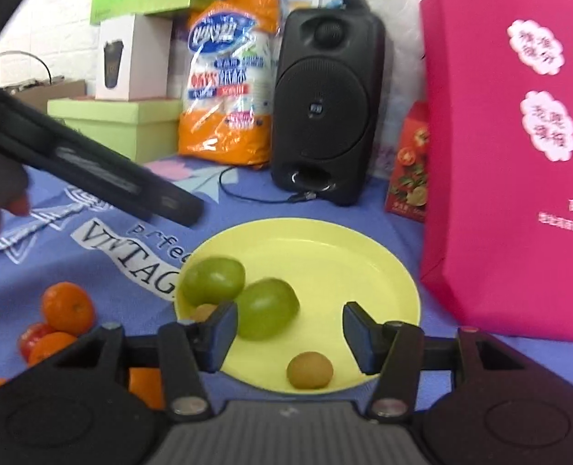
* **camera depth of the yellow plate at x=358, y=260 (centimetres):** 30.1
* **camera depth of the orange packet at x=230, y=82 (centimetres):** 44.2
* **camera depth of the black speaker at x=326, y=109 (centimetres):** 35.7
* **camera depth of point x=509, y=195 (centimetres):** 22.7
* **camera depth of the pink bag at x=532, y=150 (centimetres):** 23.1
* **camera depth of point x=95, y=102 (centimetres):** 44.9
